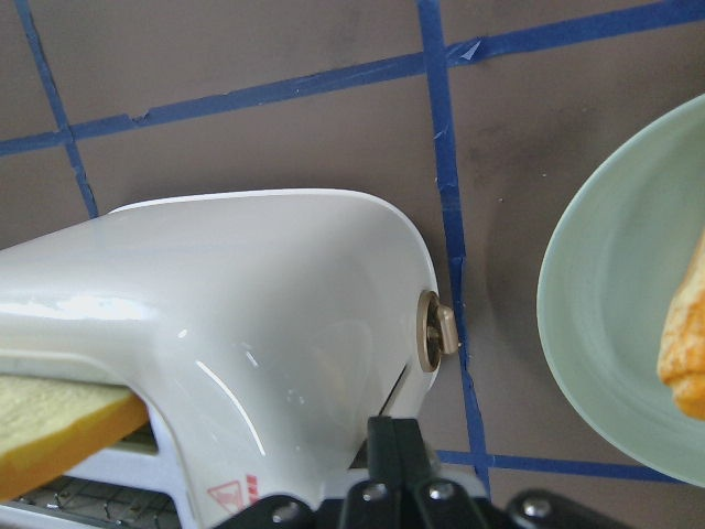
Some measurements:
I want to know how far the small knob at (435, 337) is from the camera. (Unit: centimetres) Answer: Around 24.2 cm
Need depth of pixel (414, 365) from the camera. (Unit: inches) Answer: Around 8.9 in
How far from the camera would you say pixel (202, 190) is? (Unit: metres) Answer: Around 0.316 m
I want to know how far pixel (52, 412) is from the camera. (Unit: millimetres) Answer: Around 152 mm
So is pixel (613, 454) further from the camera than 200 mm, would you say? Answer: Yep
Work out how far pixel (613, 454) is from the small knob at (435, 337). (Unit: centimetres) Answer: Around 14.0 cm
